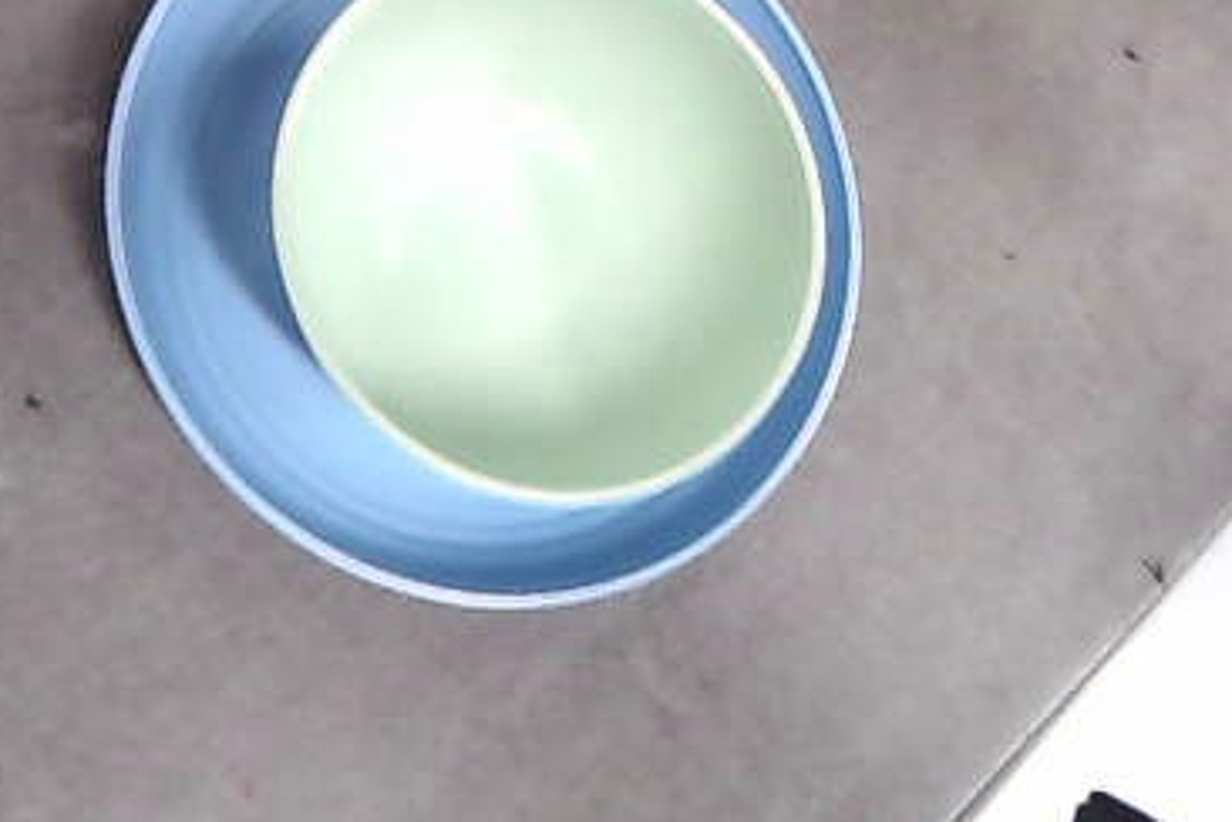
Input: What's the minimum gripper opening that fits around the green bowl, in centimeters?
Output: 13.7
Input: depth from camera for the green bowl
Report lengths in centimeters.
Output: 41.6
